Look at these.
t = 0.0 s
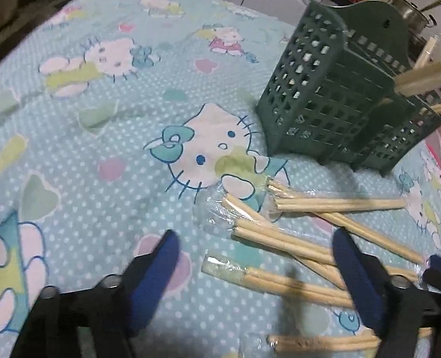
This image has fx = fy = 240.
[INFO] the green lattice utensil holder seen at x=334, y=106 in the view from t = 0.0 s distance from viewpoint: 16.2 centimeters
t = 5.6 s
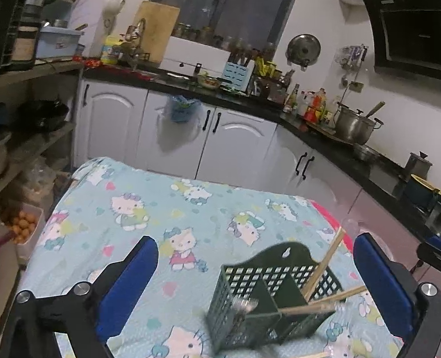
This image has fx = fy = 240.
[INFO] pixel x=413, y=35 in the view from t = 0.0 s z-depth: 59.8 centimeters
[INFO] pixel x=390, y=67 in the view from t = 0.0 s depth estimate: 19.7 centimeters
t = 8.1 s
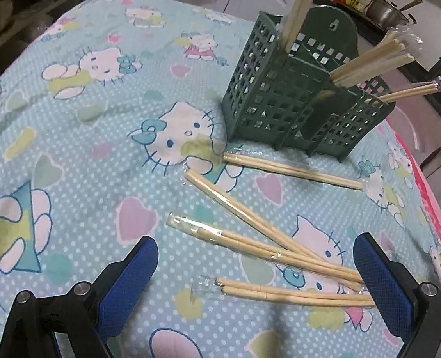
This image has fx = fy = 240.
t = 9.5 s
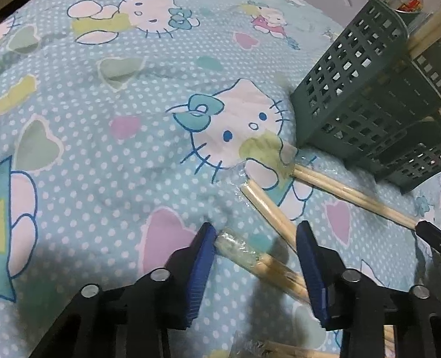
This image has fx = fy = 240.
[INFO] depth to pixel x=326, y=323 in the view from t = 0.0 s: 12.2 centimeters
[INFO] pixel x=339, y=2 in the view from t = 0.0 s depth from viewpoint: 87.2 centimeters
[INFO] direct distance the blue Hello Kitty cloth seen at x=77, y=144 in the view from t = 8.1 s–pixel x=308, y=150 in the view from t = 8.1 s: 25.2 centimeters
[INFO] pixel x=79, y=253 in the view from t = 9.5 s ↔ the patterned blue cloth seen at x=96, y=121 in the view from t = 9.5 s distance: 7.1 centimeters
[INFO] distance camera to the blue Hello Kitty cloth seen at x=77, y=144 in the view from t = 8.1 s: 17.8 centimeters
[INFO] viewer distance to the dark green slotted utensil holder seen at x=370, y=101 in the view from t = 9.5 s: 13.2 centimeters
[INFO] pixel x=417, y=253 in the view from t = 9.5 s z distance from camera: 18.5 centimeters
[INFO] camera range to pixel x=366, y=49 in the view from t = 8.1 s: 69.2 centimeters
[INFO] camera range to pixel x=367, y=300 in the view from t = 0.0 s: 6.6 centimeters
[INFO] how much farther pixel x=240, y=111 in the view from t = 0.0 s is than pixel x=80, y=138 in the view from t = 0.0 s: 7.3 centimeters
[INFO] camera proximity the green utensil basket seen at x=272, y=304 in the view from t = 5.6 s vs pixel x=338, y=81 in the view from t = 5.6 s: the green utensil basket seen at x=272, y=304 in the view from t = 5.6 s
